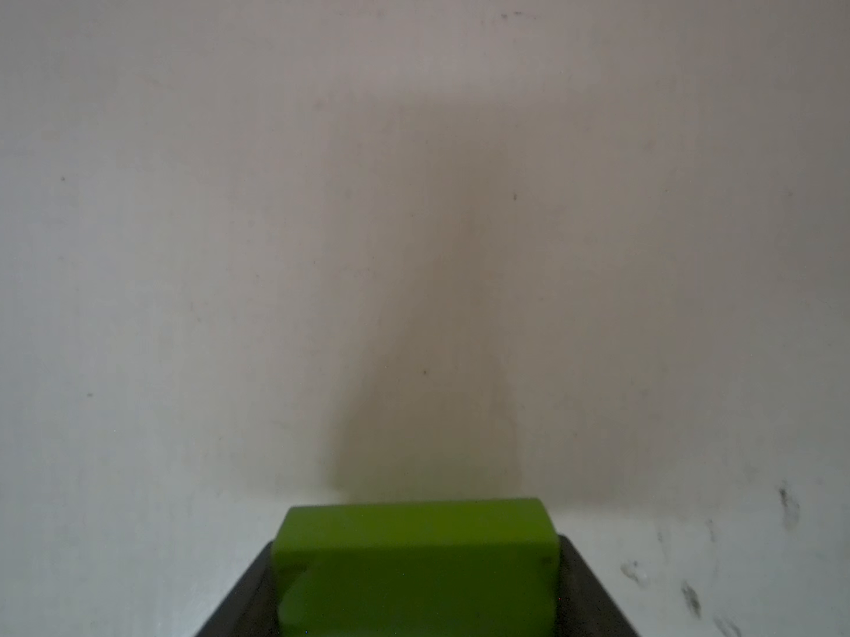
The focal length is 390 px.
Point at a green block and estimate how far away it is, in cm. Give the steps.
Position in the image: (409, 581)
Endpoints: (276, 586), (556, 576)
Apparent size = √((556 - 276)² + (586 - 576)²) = 280 px
True size ≈ 5.7 cm
Depth = focal length × true size / apparent size = 390 × 5.7 / 280 = 7.9 cm
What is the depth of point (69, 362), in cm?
11.3
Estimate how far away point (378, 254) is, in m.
0.114
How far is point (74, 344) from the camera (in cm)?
11.2
